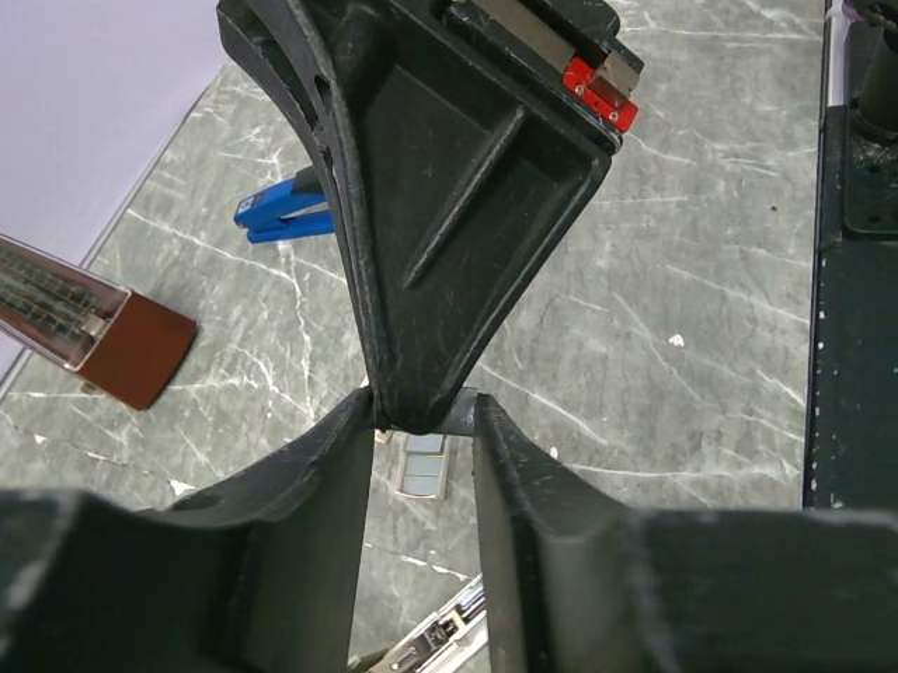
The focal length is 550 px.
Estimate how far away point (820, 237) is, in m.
0.348
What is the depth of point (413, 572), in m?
0.337
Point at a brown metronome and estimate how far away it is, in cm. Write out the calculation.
Pixel: (101, 330)
Edge pixels: (58, 364), (100, 279)
Apparent span = sqrt((100 - 58)**2 + (364 - 279)**2) = 95 px
Actual span ~ 7.4 cm
Depth = focal length * actual span / apparent span = 550 * 7.4 / 95 = 42.8 cm
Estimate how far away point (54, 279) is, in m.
0.417
